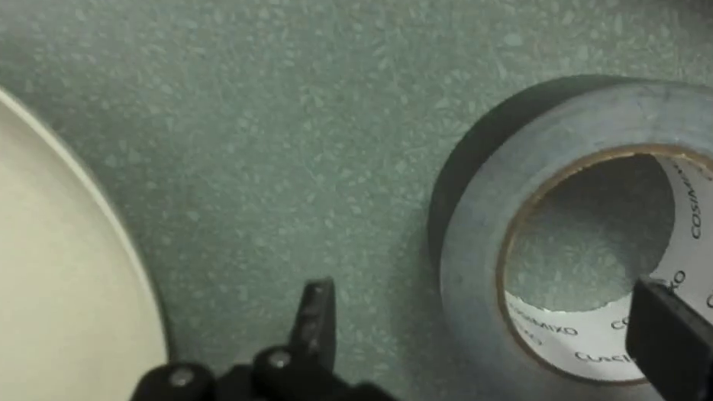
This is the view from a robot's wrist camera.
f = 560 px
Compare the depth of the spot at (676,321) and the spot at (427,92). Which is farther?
the spot at (427,92)

